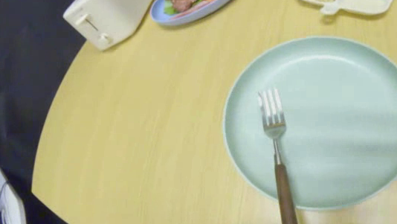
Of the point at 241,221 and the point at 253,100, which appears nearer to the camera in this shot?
the point at 241,221

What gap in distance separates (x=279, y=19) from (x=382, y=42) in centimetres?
16.6

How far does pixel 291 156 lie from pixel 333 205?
0.237 feet

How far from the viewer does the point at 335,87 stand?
0.771ft

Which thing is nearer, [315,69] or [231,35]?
[315,69]

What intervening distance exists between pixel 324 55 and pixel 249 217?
0.769ft

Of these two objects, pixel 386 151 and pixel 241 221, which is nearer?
pixel 386 151

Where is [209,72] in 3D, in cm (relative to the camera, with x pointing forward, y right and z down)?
(34.6, 1.3, -6.4)

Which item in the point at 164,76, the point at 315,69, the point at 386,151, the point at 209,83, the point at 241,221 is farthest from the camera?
the point at 164,76

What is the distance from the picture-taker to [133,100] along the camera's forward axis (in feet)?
1.309

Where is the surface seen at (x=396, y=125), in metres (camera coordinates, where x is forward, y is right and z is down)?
(0.179, 0.195, 0.012)

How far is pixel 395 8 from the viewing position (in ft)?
0.845

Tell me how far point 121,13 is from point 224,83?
12.82 inches

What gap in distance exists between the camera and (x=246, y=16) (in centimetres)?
38.2

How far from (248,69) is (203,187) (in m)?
0.164

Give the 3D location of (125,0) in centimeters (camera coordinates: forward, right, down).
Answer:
(46.1, -19.3, -27.2)

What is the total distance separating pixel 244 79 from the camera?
0.901ft

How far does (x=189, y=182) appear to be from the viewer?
0.276 metres

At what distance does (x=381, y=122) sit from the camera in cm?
19.1

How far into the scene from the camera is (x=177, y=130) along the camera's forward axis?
0.321 metres

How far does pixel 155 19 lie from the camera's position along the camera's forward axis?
0.464m

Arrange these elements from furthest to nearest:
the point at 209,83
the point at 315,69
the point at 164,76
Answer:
the point at 164,76 → the point at 209,83 → the point at 315,69

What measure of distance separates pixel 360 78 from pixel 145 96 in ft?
1.030
